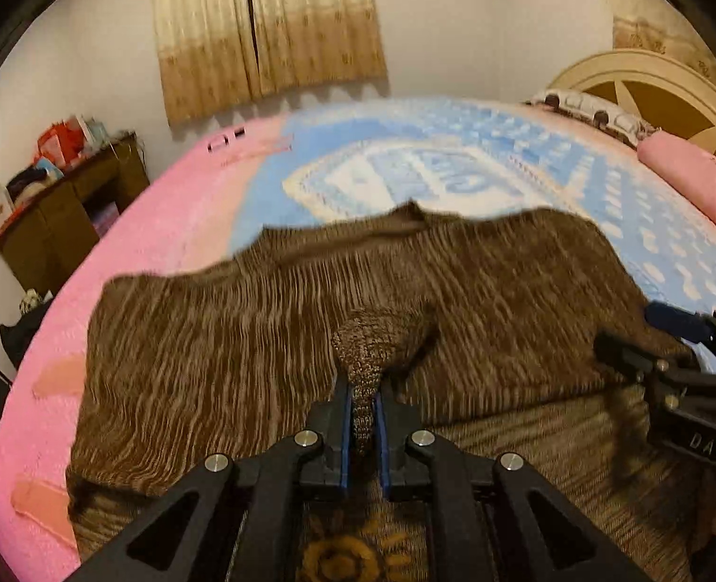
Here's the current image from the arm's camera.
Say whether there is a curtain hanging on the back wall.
Yes, there is.

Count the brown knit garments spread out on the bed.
One

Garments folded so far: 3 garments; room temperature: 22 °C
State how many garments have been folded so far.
So far, 3 garments have been folded.

distance from the spot at pixel (x=428, y=233) to the brown knit sweater at (x=271, y=321) in m?
0.131

Which is the more distant of the spot at pixel (x=489, y=211) and the brown knit sweater at (x=271, y=321)?
spot at pixel (x=489, y=211)

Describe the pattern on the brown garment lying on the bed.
Thin, streaky lighter lines

I need the depth offset of the spot at pixel (x=384, y=60) relative to the spot at pixel (x=212, y=263), please. Give it in m.
1.271

Let me know whether the spot at pixel (x=328, y=550) is farther from the camera than 0.045 meters. (yes/no)
yes

